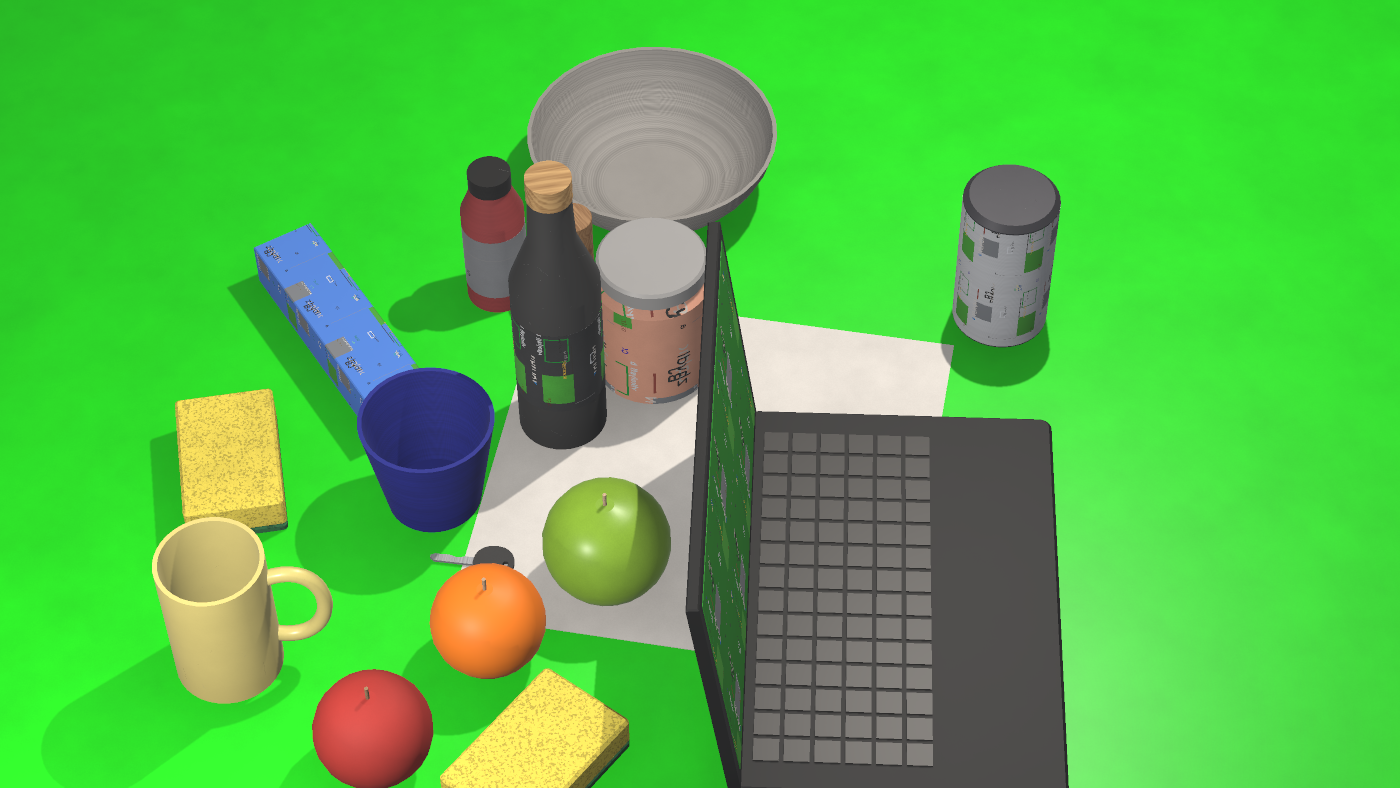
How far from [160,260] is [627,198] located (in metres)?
0.340

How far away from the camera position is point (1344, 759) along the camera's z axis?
1.775 metres

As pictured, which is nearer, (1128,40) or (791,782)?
(791,782)

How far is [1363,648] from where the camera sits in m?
1.830

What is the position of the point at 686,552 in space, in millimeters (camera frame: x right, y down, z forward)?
(-9, 104, 1882)

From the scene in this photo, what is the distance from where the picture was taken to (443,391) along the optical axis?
6.208 ft

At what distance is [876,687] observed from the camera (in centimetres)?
179.6

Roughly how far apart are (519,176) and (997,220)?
15.38 inches

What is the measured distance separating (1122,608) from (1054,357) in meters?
0.218

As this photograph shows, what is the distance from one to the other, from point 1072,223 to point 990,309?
0.147 metres

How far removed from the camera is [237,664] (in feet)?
5.837

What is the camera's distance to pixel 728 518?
1.760 meters

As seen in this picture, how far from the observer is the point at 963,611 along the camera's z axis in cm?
183.5

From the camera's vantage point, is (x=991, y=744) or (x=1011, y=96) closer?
(x=991, y=744)

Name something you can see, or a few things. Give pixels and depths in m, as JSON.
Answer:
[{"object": "mug", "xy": [237, 626], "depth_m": 1.752}, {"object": "bottle", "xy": [491, 232], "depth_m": 1.960}]

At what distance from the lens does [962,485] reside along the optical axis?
1.903 meters

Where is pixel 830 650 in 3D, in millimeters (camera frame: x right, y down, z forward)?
(83, 163, 1815)

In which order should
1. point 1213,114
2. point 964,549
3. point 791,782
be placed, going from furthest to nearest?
point 1213,114 > point 964,549 > point 791,782
